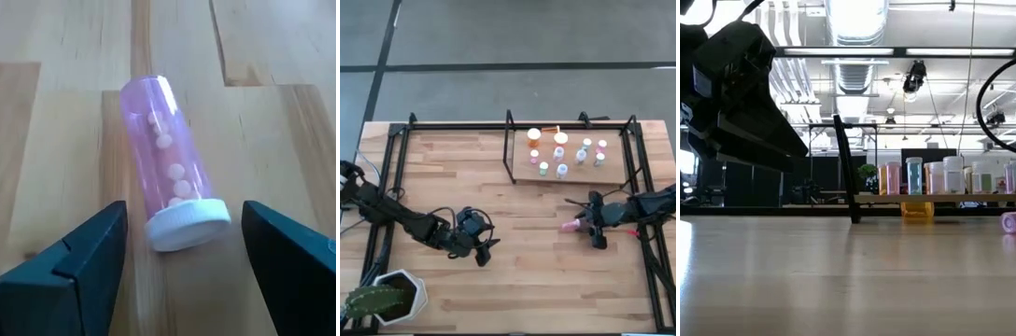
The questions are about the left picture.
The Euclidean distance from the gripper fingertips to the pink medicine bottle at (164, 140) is three centimetres.
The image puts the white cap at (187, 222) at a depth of nine centimetres.
